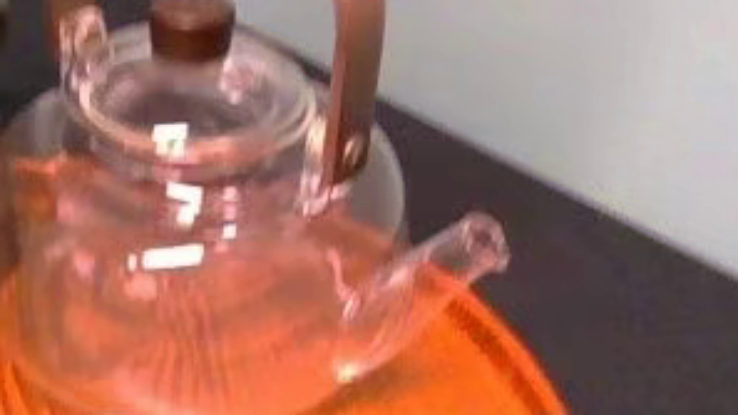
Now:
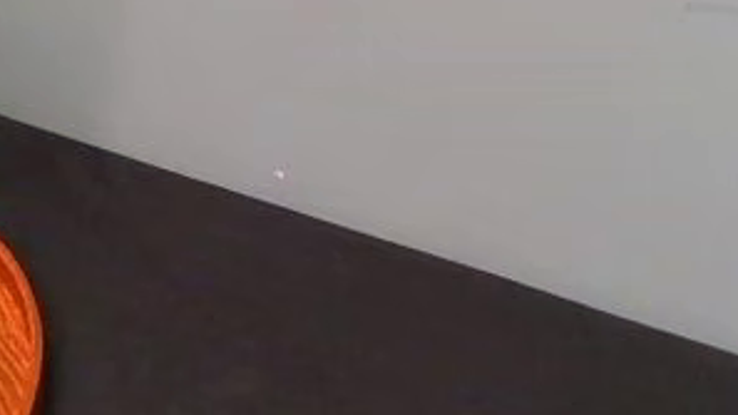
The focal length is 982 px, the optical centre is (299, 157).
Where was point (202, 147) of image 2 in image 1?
[726, 227]
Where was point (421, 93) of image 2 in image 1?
out of view
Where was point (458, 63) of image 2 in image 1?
out of view
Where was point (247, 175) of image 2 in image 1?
out of view
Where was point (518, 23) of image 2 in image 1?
out of view
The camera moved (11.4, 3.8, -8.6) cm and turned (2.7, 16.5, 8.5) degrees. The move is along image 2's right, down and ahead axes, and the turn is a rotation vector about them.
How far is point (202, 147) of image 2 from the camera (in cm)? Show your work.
Same point in image 1: (726, 227)
Lens distortion: small
Without the rotation = (726, 227) rotated by (-2.7, -16.5, -8.5) degrees = (430, 227)
Parallax in x = 430 − 202 = 228 px
Pixels from centre = 430 − 299 = 131 px
Depth = (focal length × move right − pixels from centre × move ahead) / parallax = (982 × 11.4 − 131 × (-8.6)) / 228 = (11194.8 − (-1126.6)) / 228 = 12321.4 / 228 = 54.0 cm
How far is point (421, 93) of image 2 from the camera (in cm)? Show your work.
Same point in image 1: out of view, so can't triangulate
Estimated depth ≈ 46.1 cm
